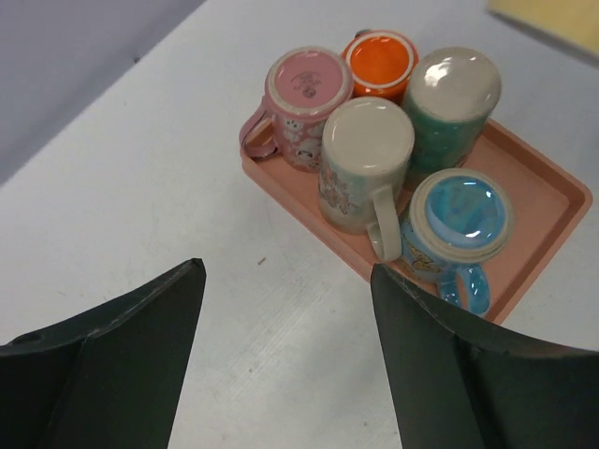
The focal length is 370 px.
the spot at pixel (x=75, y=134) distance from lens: 0.526 meters.
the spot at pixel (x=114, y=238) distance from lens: 0.471 meters.
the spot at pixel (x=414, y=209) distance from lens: 0.308 meters.
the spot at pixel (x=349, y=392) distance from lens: 0.390 meters.
